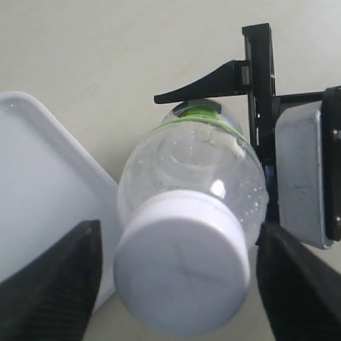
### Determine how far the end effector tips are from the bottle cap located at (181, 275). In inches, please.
about 1.1 inches

